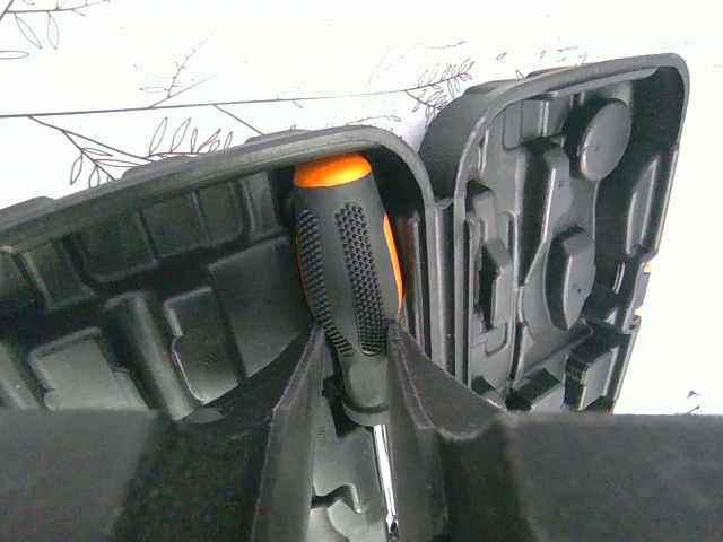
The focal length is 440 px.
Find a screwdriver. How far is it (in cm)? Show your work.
Pixel: (347, 251)
Edges: (307, 299), (401, 281)
Size in the image = sqrt((401 - 307)^2 + (299 - 281)^2) = 96 px
Real size ≈ 3.0 cm
Distance from the camera = focal length * real size / size in the image = 440 * 3.0 / 96 = 13.8 cm
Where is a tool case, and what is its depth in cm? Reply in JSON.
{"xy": [151, 294], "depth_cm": 10.9}
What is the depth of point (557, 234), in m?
0.22
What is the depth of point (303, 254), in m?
0.13
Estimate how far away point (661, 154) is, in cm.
21.0
